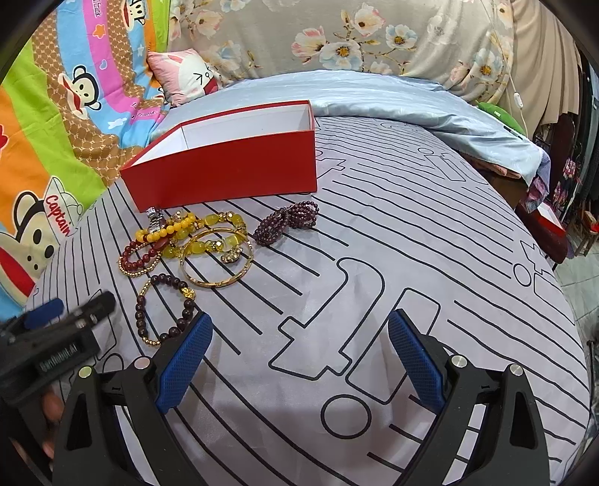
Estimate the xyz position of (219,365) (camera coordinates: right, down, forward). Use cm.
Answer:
(-4.7, 6.7, 11.8)

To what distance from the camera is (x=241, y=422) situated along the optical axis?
95 millimetres

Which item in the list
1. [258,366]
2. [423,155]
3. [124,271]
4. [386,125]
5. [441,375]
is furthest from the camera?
[386,125]

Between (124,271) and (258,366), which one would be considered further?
(124,271)

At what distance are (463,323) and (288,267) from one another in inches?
5.11

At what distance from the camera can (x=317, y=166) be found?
0.897 feet

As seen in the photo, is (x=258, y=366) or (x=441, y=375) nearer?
(x=441, y=375)

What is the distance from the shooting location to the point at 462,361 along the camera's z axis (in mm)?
62

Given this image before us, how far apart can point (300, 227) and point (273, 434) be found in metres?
0.155

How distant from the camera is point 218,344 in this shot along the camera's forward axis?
0.420 ft

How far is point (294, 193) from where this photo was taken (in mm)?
233

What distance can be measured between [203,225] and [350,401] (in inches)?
7.64

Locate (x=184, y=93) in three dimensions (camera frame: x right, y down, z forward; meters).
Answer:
(-0.523, -0.713, 0.766)

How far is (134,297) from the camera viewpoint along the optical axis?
0.156 metres

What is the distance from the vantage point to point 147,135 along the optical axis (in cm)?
46.0

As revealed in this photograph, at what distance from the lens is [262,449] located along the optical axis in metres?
0.084

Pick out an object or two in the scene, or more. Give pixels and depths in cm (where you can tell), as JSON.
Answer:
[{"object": "bright cartoon monkey blanket", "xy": [56, 130]}, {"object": "plain gold bangle", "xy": [216, 258]}, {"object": "pale blue satin quilt", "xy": [373, 96], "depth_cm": 51.1}, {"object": "silver metal watch band", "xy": [154, 218]}, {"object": "bunched purple bead strand", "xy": [285, 222]}, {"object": "floral grey cover", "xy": [337, 37]}]

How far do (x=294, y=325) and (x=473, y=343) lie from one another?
0.389ft
